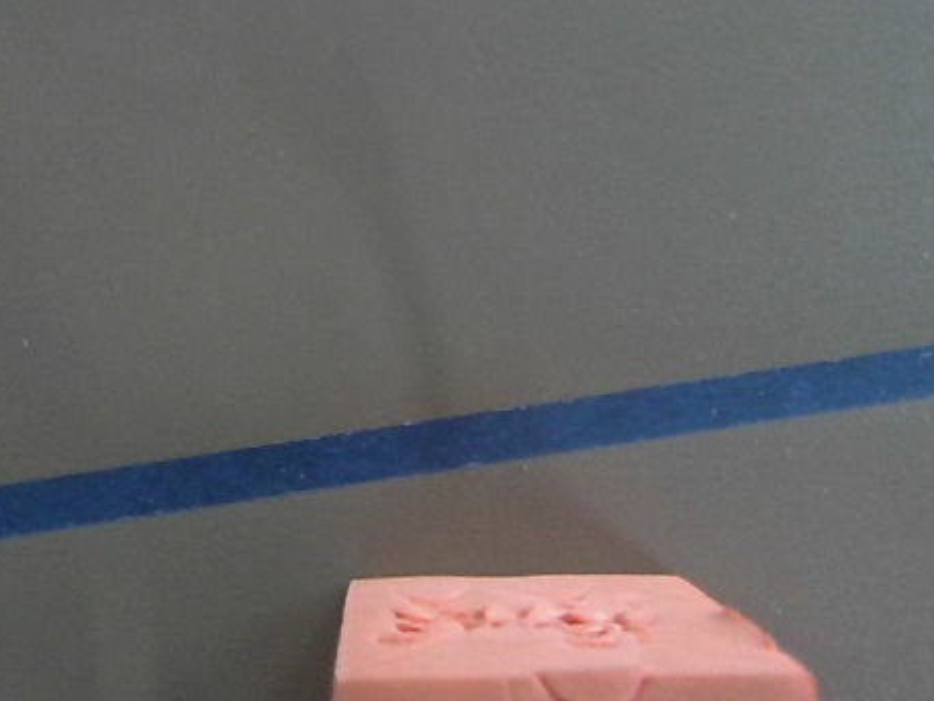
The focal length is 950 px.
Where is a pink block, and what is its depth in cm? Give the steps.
Pixel: (454, 663)
Endpoints: (338, 662), (796, 662)
Apparent size = 796 - 338 = 458 px
True size ≈ 6.5 cm
Distance = focal length × true size / apparent size = 950 × 6.5 / 458 = 13.5 cm
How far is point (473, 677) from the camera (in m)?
0.121
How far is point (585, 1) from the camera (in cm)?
19.0
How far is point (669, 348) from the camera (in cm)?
18.2
